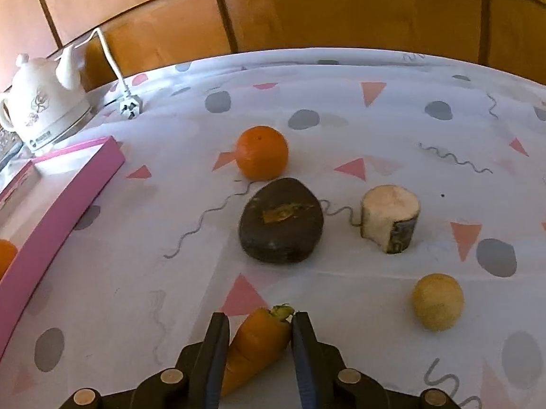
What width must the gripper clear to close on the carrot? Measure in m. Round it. About 0.02 m across.
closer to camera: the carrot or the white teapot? The closer one is the carrot.
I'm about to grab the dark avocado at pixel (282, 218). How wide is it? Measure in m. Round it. About 0.04 m, judging by the image.
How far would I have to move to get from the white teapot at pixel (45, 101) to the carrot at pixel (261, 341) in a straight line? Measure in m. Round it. I get 0.50 m.
